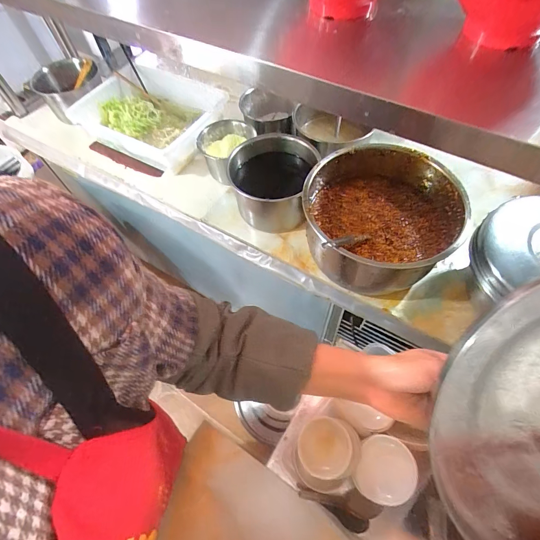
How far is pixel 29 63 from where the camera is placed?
3.570ft

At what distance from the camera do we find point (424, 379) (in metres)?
0.312

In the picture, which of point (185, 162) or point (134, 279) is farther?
point (185, 162)

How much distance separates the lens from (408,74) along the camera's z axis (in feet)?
1.680

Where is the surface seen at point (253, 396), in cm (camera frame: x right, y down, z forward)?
(-2.0, 15.3, 38.9)

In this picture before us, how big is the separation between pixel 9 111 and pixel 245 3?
3.394ft

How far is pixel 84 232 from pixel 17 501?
156 millimetres

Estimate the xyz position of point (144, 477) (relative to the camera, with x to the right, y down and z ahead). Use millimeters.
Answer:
(-107, 177, 273)

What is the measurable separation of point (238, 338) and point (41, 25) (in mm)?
1274

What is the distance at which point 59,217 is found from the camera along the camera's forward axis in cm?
21.5

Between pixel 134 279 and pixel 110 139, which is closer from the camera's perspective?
pixel 134 279

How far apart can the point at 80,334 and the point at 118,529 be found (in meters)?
0.151

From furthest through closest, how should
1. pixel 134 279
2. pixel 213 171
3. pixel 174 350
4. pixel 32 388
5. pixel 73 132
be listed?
pixel 73 132 → pixel 213 171 → pixel 174 350 → pixel 134 279 → pixel 32 388

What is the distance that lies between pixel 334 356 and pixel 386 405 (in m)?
0.071

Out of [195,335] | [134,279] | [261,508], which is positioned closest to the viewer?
[134,279]

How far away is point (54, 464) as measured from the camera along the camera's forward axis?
0.186 m

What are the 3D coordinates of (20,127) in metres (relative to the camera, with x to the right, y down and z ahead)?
(-0.801, -0.458, 1.024)

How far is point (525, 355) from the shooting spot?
0.272 m

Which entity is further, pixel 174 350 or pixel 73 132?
pixel 73 132

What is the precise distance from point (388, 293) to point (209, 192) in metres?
0.497

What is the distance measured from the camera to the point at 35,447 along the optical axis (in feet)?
0.575

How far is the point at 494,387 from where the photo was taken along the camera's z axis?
0.912 ft

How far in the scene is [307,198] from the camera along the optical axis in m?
0.592
